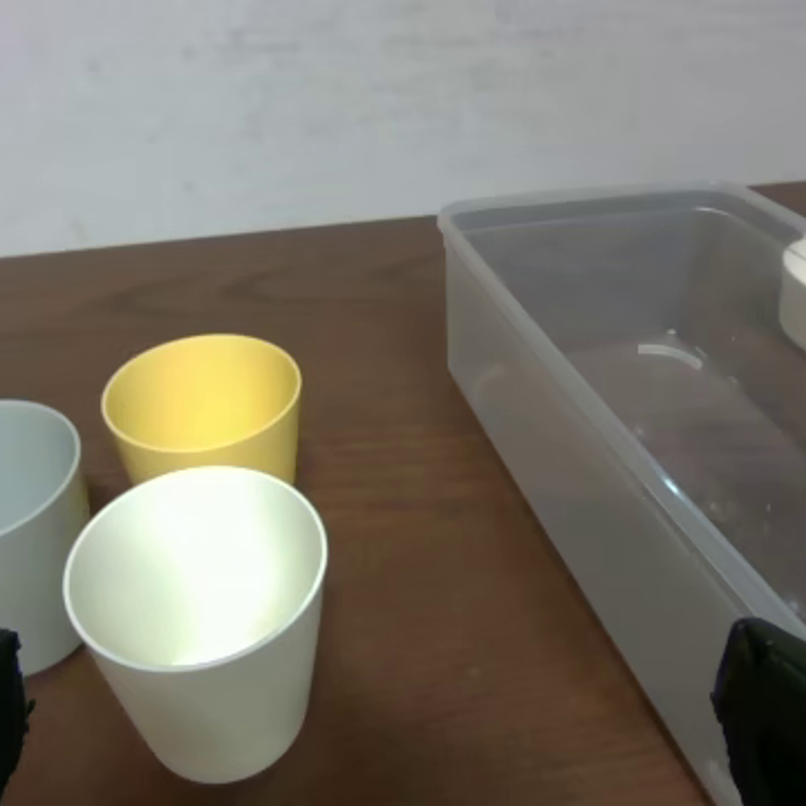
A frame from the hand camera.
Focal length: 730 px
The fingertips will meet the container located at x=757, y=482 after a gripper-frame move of 198 mm right, 119 mm down and 232 mm forward.
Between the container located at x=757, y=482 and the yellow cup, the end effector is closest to the yellow cup.
